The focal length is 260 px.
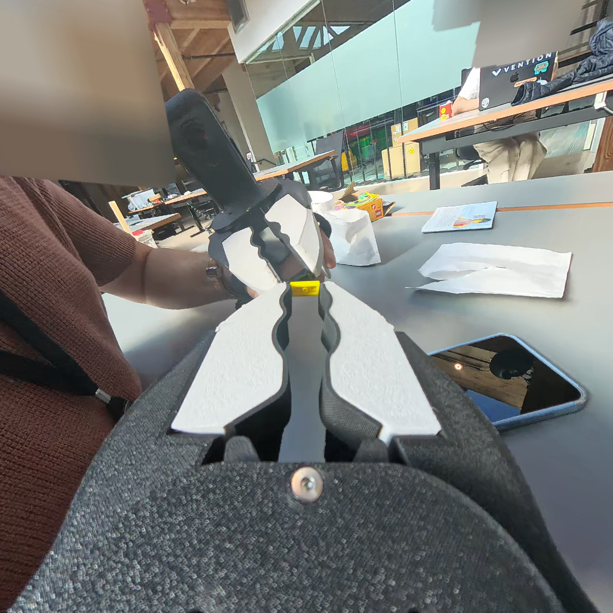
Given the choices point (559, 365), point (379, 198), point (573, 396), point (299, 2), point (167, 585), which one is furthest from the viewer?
point (299, 2)

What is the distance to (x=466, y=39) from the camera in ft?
8.994

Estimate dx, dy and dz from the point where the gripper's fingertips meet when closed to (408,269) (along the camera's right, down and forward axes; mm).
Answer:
(150, -44, 234)

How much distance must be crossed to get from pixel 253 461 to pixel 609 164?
2759mm

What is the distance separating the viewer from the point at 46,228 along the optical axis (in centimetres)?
26.9

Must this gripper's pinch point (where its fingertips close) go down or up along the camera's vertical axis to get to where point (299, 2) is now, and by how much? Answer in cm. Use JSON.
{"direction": "up", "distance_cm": 411.2}

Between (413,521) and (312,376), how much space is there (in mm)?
219

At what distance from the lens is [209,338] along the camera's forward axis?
9.0cm

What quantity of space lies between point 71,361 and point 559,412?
0.380m

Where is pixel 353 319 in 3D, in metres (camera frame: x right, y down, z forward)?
(0.019, 0.005, 0.101)

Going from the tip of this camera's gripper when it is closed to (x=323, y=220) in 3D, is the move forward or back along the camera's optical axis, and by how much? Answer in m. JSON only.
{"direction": "forward", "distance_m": 0.080}

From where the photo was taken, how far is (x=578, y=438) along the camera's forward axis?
0.520 ft

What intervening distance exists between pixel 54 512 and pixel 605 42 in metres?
2.475

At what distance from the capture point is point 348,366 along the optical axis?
8.0 centimetres

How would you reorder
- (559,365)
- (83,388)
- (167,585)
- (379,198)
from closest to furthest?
(167,585)
(559,365)
(83,388)
(379,198)

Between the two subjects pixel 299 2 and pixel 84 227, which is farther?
pixel 299 2

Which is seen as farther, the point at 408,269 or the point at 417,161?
the point at 417,161

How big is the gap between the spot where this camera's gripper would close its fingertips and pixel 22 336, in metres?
0.236

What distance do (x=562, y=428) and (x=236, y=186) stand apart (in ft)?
1.003

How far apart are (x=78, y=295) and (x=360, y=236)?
36.1cm

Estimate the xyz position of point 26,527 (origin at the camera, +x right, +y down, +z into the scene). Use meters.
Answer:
(-0.188, 0.149, 0.173)

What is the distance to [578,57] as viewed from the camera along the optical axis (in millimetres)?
4374

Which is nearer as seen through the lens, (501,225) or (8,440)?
(8,440)

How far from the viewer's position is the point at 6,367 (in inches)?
7.46

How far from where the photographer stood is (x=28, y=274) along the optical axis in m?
0.221

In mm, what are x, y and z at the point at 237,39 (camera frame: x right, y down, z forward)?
(-1170, -4545, 4372)

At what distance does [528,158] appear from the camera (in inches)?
65.66
